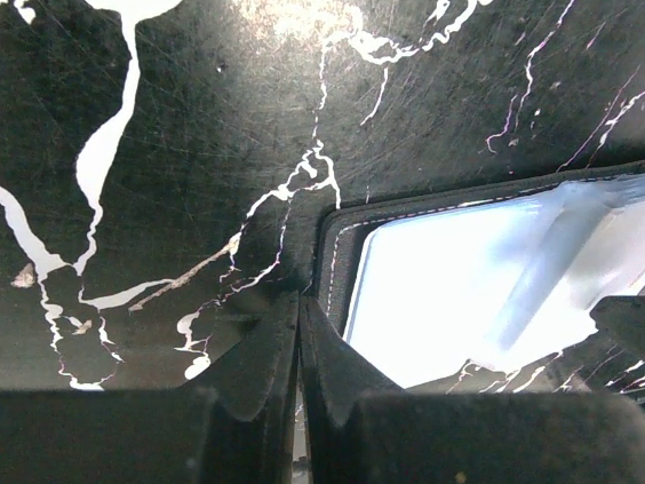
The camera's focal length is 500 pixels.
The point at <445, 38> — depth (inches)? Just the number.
4.0
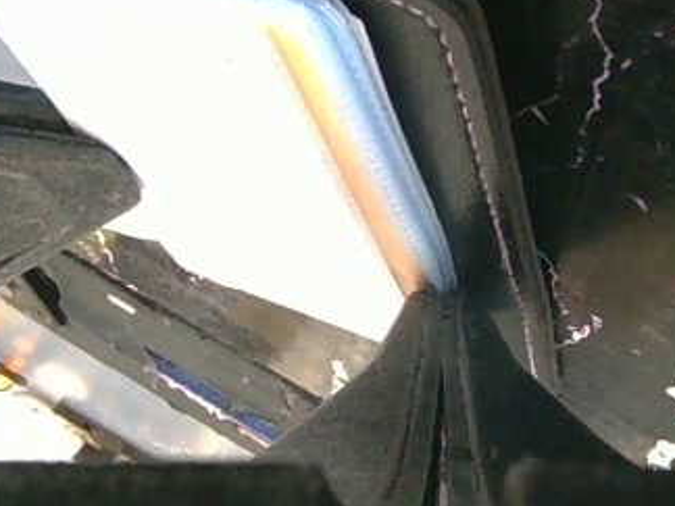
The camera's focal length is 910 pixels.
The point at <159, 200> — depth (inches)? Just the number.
6.5
